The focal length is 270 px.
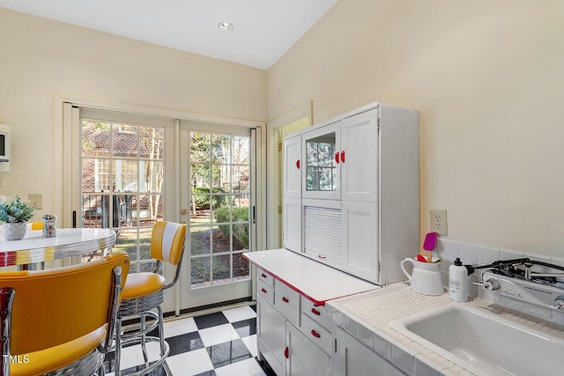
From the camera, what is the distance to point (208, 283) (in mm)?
3039

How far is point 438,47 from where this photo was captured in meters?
1.46

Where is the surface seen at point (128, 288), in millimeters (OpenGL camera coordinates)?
(-935, -611, -1668)

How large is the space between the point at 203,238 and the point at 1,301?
222 cm

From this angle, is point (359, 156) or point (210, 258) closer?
point (359, 156)

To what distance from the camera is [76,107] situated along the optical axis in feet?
8.04

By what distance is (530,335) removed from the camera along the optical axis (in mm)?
949

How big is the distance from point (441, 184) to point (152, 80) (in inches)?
106

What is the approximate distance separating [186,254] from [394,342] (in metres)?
2.49

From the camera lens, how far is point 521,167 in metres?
1.15

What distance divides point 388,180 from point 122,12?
2.48 meters

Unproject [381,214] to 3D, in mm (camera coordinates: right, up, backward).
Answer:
(510, -136, -1412)

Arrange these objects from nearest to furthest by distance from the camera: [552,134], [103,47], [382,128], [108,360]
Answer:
[552,134]
[382,128]
[108,360]
[103,47]

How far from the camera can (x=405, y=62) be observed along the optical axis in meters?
1.63

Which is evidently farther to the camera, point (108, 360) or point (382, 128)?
point (108, 360)

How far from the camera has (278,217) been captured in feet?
10.5

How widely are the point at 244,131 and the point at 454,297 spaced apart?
264cm

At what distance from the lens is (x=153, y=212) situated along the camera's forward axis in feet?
9.22

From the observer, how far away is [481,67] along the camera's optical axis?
1.28 metres

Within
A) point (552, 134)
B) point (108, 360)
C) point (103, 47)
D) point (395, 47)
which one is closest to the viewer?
point (552, 134)

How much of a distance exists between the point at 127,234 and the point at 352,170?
231 cm

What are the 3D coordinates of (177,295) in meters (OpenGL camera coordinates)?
(-1.08, -1.11, -2.84)

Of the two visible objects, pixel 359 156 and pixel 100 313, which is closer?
pixel 100 313
